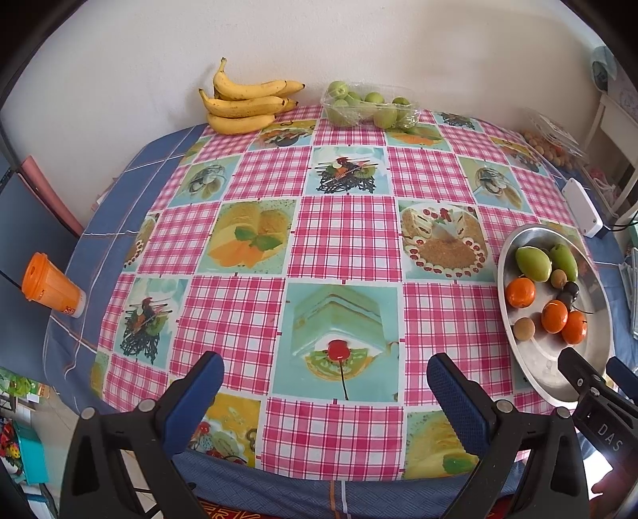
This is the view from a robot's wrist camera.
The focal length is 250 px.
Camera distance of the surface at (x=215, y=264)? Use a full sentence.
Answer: The distance between the lens and the surface at (x=215, y=264) is 276 millimetres.
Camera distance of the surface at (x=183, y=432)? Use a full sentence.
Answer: The distance between the lens and the surface at (x=183, y=432) is 64 millimetres.
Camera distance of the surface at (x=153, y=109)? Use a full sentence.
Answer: The distance between the lens and the surface at (x=153, y=109) is 436 millimetres.
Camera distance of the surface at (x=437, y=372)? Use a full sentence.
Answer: The distance between the lens and the surface at (x=437, y=372) is 95 millimetres.
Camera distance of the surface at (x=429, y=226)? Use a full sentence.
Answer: The distance between the lens and the surface at (x=429, y=226) is 271 millimetres.
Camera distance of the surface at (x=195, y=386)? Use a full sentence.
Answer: The distance between the lens and the surface at (x=195, y=386) is 78 millimetres.
